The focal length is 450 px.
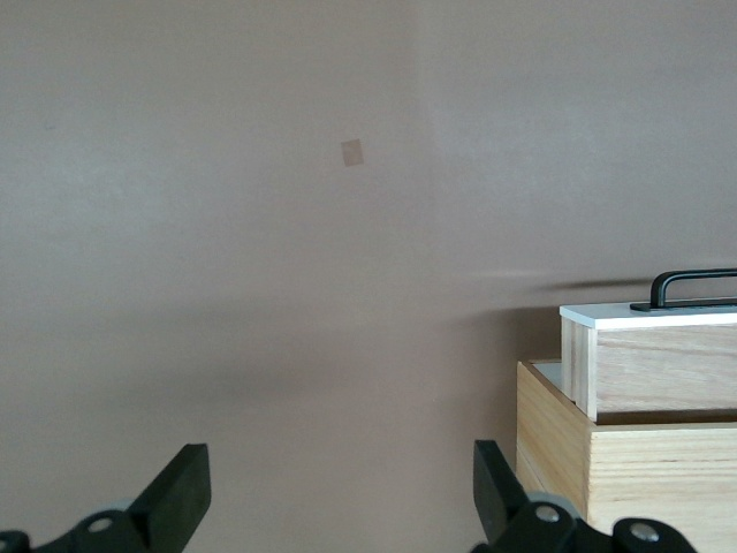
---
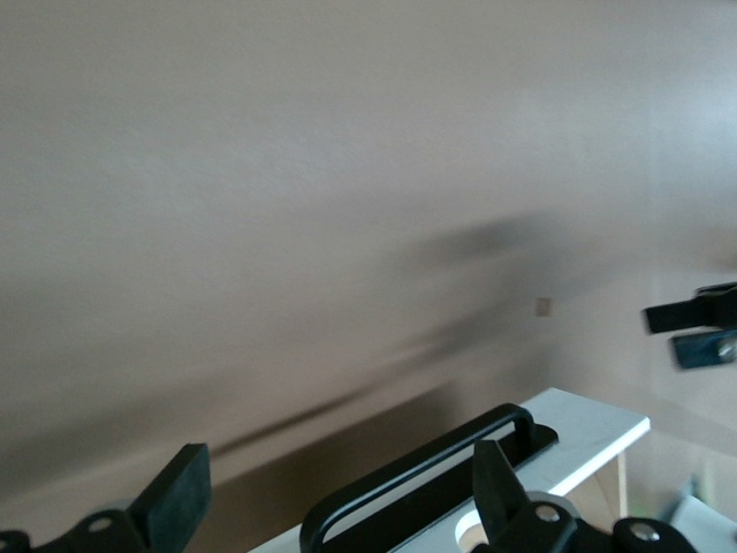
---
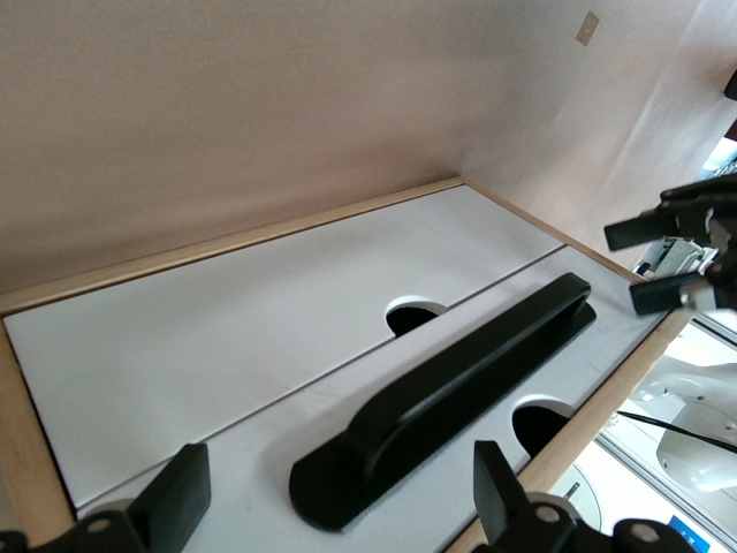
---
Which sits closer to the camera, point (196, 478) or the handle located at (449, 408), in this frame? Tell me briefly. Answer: Point (196, 478), it seems.
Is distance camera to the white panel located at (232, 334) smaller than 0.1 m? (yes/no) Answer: no
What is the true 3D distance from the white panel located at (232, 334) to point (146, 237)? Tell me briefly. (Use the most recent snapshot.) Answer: 0.076 m
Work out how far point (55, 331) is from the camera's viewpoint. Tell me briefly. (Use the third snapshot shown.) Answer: About 0.192 m.
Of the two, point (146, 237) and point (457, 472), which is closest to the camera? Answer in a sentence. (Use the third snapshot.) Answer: It's point (457, 472).
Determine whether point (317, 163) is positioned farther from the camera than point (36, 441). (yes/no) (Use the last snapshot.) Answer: yes
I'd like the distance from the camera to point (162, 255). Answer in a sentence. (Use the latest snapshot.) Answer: I'd estimate 0.243 m.
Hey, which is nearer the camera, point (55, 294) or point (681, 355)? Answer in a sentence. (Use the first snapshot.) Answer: The closer one is point (681, 355).
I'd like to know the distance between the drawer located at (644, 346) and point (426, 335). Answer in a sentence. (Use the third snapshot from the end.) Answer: That's roughly 0.251 m.
